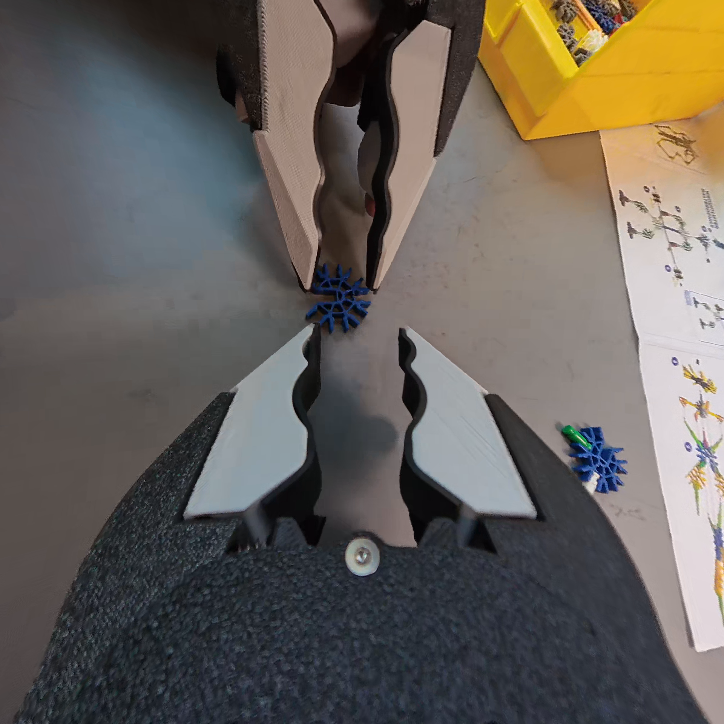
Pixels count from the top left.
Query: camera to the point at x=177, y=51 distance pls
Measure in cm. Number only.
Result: 17.2
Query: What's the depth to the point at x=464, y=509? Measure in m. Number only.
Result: 0.063
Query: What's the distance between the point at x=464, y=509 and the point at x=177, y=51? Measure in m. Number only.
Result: 0.265
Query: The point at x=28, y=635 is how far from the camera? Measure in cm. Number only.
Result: 10.2
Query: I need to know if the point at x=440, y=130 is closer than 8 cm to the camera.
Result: no
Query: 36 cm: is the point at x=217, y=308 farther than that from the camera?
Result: no
